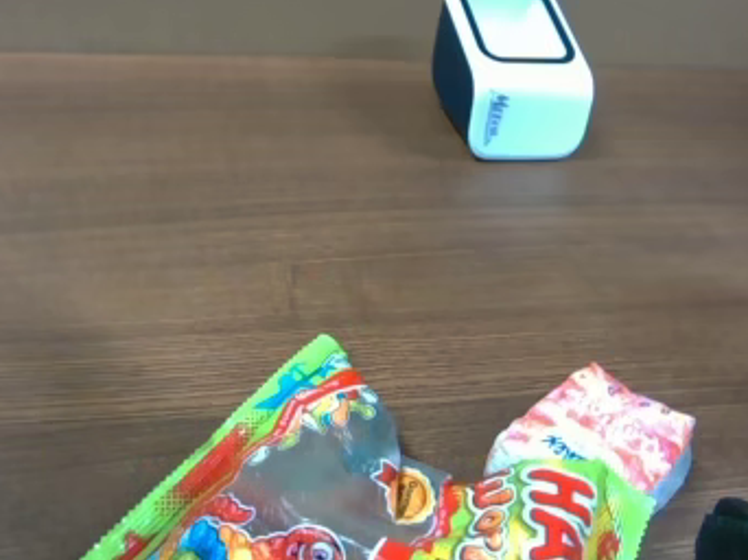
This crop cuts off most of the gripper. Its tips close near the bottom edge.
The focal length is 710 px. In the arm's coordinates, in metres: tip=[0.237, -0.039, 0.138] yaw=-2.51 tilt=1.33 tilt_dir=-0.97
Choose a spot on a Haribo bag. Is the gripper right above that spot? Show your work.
Haribo bag: pixel (357, 550)
Spot straight below the gripper: below the image
Gap right in the image ≈ 0.016 m
Gap up in the image ≈ 0.056 m
Image right, in the arm's axes = (cos(yaw), sin(yaw)) = (cos(-2.51), sin(-2.51)) = (-0.807, -0.590)
Image up, in the arm's axes = (-sin(yaw), cos(yaw)) = (0.590, -0.807)
Move = gap right × image right + gap up × image up = 0.016 × (-0.807, -0.590) + 0.056 × (0.590, -0.807) = (0.020, -0.055) m
Goal = tip + move = (0.237, -0.039) + (0.020, -0.055) = (0.257, -0.094) m
Length of the move = √(0.020² + (-0.055)²) = 0.059 m
Lined up (within 0.02 m)? 0.059 ≥ 0.02, so no
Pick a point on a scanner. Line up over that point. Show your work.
Scanner: pixel (515, 64)
Spot straight below the gripper: below the image
Gap right in the image ≈ 0.127 m
Gap up in the image ≈ 0.408 m
Image right, in the arm's axes = (cos(yaw), sin(yaw)) = (cos(-2.51), sin(-2.51)) = (-0.807, -0.590)
Image up, in the arm's axes = (-sin(yaw), cos(yaw)) = (0.590, -0.807)
Move = gap right × image right + gap up × image up = 0.127 × (-0.807, -0.590) + 0.408 × (0.590, -0.807) = (0.138, -0.404) m
Goal = tip + move = (0.237, -0.039) + (0.138, -0.404) = (0.375, -0.443) m
Length of the move = √(0.138² + (-0.404)²) = 0.427 m
Lined up before moving (within 0.02 m)? 0.427 ≥ 0.02, so no
